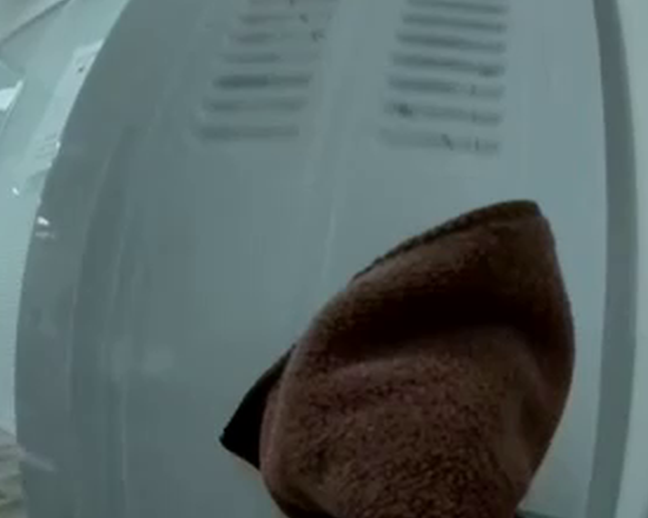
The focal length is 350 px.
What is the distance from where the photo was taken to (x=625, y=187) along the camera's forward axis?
10.1cm

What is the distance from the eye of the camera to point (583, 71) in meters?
0.120

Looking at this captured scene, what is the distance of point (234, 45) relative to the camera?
0.167m

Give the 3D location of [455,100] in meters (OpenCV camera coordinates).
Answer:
(0.047, -0.064, 0.131)

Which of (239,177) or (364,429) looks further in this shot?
(239,177)

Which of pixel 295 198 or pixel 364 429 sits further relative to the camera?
pixel 295 198

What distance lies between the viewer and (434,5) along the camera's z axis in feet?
0.481

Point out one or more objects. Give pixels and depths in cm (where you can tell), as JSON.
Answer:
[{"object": "water dispenser", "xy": [295, 196]}, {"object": "cloth", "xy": [411, 396], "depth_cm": 7.2}]

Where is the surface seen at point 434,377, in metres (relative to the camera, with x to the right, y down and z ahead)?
(0.023, 0.026, 0.072)

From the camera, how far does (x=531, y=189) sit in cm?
11.4

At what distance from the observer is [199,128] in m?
0.158

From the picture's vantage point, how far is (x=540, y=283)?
0.078m

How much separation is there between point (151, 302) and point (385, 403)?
4.27 inches

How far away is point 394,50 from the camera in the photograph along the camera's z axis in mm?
144

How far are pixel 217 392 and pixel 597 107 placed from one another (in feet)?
0.604

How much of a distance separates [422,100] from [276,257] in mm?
81

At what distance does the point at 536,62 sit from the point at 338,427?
0.513 feet

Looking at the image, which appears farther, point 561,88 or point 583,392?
point 561,88
